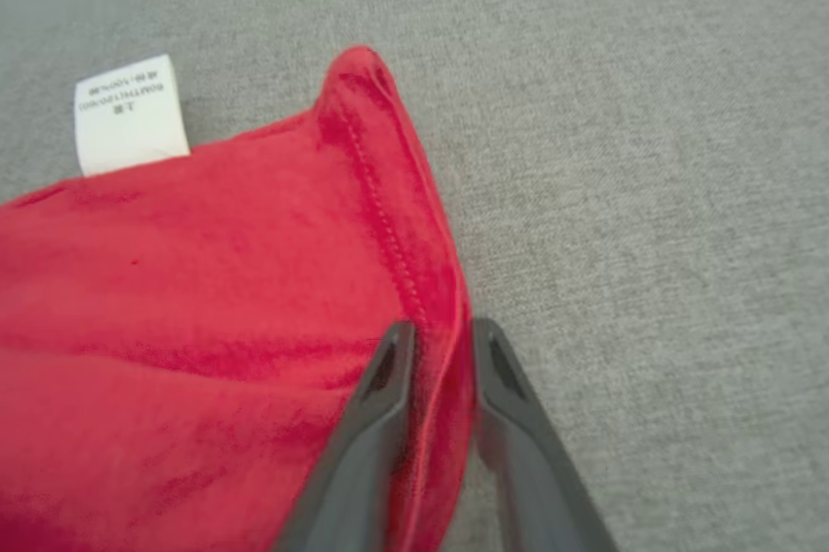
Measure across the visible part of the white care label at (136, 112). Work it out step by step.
True span ≈ 2.8 cm
Endpoints: (75, 126), (180, 103)
Apparent span = √((180 − 75)² + (126 − 103)²) = 107 px
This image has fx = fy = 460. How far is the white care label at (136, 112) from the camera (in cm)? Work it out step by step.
Distance from the camera = focal length × true span / apparent span = 460 × 2.8 / 107 = 12.0 cm
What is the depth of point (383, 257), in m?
0.106
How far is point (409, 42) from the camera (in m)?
0.142
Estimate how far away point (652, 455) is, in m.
0.082
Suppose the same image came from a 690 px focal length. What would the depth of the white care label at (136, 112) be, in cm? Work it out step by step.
Distance from the camera = focal length × true span / apparent span = 690 × 2.8 / 107 = 18.1 cm
